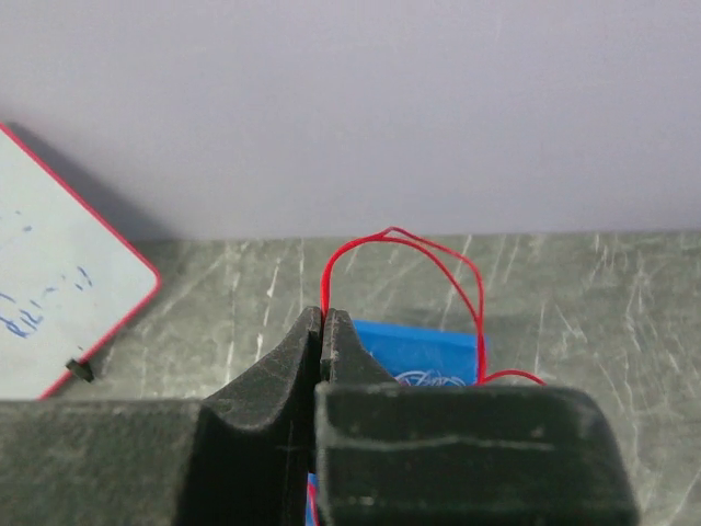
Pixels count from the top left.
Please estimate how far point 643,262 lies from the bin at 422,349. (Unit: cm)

That's roughly 31.9 centimeters.

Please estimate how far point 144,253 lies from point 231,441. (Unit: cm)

That's roughly 78.6 centimeters.

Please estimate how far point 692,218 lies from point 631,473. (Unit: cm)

That's roughly 32.0 centimeters.

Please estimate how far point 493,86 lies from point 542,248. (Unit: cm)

That's roughly 25.2 centimeters.

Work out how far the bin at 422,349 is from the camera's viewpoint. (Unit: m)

I'd say 0.495 meters.

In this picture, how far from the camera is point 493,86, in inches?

Its depth is about 18.2 inches.

